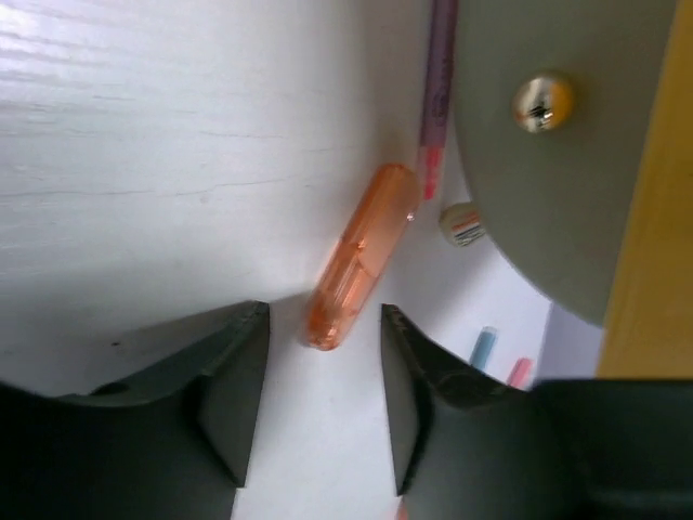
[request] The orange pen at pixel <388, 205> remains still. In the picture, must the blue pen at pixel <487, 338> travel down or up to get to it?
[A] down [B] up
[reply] B
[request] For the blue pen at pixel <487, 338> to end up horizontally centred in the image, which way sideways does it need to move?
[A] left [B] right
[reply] A
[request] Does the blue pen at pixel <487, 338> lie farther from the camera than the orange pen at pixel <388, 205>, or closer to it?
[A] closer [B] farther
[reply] B
